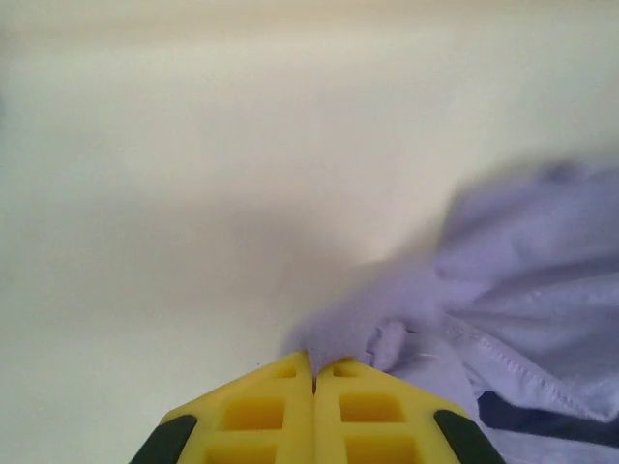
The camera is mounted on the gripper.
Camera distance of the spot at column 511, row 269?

29.5 centimeters

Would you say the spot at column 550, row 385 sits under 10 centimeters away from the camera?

No

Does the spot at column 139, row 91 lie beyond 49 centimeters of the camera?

No

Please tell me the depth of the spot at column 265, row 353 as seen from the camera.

27.1 centimeters

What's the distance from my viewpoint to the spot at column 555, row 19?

46.0 centimeters

